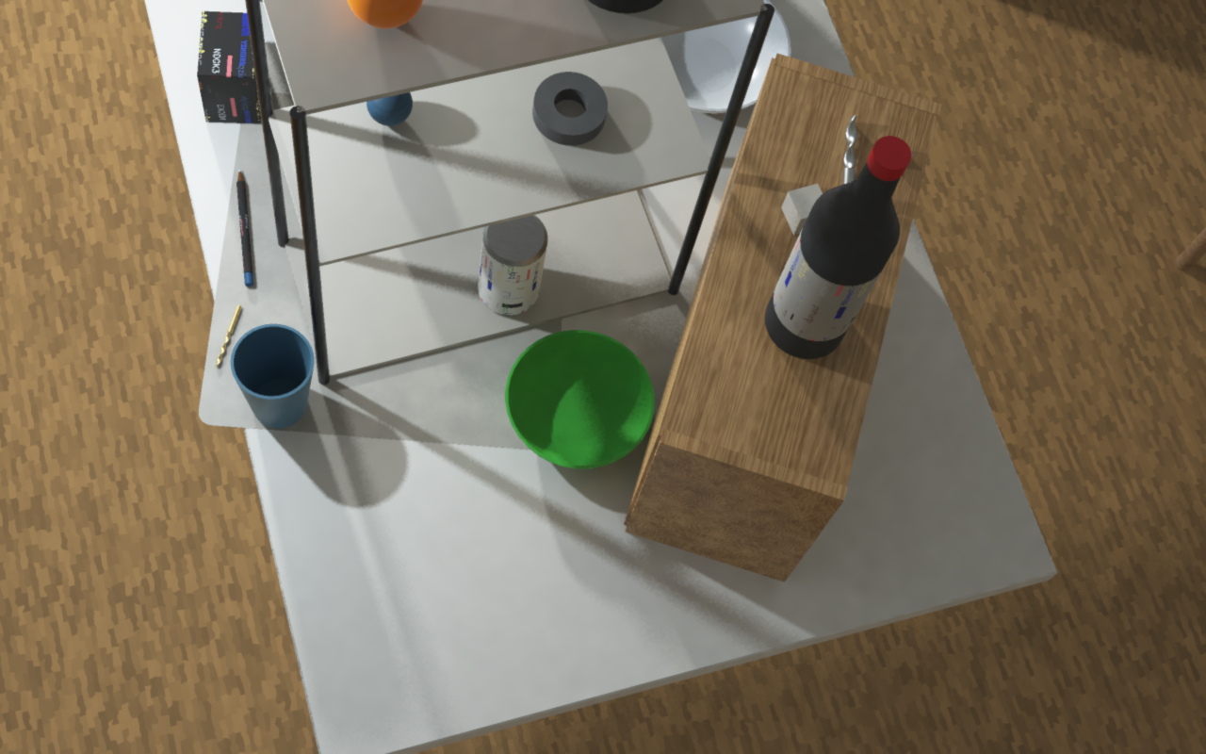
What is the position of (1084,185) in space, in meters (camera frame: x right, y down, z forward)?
(0.816, -0.325, 2.855)

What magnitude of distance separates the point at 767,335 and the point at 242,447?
1.183 m

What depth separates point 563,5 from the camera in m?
1.351

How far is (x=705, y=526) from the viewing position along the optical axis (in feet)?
5.395

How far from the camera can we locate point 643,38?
1.350 meters

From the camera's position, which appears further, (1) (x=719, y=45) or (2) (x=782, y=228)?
(1) (x=719, y=45)

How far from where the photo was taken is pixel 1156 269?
110.42 inches

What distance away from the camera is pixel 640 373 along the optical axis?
175.2 centimetres

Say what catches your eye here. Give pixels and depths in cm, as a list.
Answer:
- box (227,69): 178.0 cm
- cube (800,205): 157.2 cm

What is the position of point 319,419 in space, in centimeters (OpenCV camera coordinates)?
(-29.1, 4.4, 173.4)

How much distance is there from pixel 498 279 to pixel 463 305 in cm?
8.9

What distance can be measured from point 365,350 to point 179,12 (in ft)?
1.549

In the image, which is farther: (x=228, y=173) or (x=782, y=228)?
(x=228, y=173)

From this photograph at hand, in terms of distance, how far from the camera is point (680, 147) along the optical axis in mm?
1608

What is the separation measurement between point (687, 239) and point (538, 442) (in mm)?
258

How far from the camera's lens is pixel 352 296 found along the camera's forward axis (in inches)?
70.34

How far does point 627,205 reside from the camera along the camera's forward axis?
1.868 meters

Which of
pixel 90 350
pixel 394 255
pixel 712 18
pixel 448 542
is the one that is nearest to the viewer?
pixel 712 18
